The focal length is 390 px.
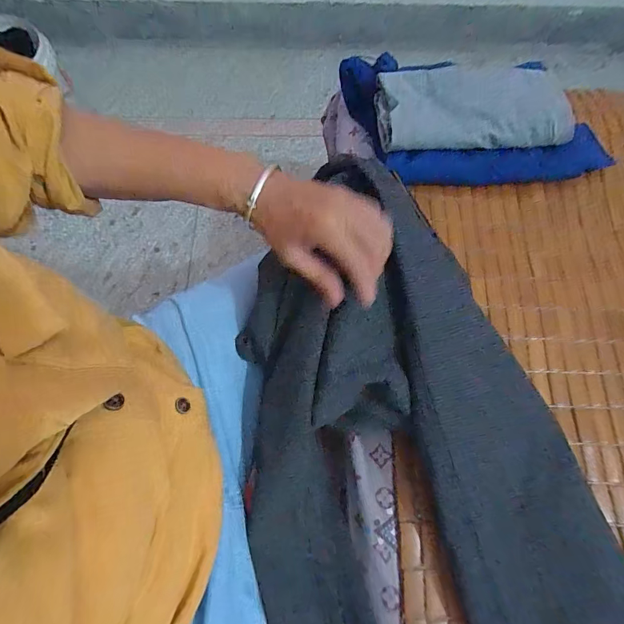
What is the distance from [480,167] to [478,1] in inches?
46.41

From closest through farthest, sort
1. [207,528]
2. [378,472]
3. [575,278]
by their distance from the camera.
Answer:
[207,528] < [378,472] < [575,278]

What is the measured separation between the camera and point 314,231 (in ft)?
0.954

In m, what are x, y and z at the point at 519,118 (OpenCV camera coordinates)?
(0.281, -0.262, 0.531)

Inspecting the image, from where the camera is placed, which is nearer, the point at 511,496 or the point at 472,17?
the point at 511,496

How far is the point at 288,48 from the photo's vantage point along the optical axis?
1390mm

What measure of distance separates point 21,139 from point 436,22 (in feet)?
5.090

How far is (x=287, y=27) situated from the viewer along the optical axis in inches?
52.84

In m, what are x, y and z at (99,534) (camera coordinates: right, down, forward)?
(-0.116, 0.122, 0.215)

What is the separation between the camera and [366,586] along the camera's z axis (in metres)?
0.391

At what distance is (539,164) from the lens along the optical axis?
560 millimetres

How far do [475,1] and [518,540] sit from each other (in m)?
1.614

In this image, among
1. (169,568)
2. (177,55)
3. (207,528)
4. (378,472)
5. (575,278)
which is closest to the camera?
(169,568)

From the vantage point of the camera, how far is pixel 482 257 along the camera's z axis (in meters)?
0.537

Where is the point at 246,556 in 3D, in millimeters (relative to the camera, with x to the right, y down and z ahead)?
(-61, 226, 364)

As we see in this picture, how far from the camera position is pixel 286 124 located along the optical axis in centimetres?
121.6

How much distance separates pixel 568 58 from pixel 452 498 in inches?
67.50

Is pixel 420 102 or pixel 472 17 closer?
pixel 420 102

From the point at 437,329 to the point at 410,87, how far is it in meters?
0.368

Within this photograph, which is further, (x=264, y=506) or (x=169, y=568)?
(x=264, y=506)

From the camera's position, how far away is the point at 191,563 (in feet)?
0.949

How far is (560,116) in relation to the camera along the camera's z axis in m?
0.526

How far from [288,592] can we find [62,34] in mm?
1693
